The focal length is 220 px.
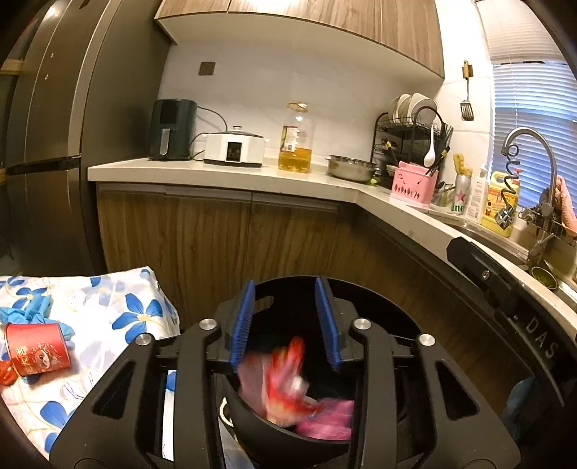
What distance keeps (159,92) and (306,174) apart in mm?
999

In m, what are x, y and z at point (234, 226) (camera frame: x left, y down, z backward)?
(0.169, -0.011, -0.708)

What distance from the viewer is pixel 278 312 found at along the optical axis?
0.961ft

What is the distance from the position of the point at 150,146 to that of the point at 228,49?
72.2 cm

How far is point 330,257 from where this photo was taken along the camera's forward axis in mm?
796

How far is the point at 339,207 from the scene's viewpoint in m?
0.733

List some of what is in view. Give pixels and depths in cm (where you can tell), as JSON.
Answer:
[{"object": "floral cloth", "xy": [108, 318], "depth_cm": 22.7}, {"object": "pale counter", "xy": [224, 171], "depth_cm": 63.8}, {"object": "fridge", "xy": [47, 144]}, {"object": "black trash bin", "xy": [288, 436]}, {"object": "red paper cup", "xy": [36, 348]}, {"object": "pink bag", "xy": [328, 420]}]

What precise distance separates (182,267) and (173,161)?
0.492 m

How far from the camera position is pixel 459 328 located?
26.2 centimetres

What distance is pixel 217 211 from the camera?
2.240 feet

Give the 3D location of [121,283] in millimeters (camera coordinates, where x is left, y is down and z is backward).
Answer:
(298, 97, -308)

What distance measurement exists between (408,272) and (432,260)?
3.11 inches

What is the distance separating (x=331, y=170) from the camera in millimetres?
1081

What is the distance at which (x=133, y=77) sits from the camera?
63.4cm

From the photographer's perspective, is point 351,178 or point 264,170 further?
point 351,178

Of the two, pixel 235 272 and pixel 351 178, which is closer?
pixel 235 272

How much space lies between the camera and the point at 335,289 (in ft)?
0.971

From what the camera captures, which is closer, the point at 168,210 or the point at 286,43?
the point at 168,210
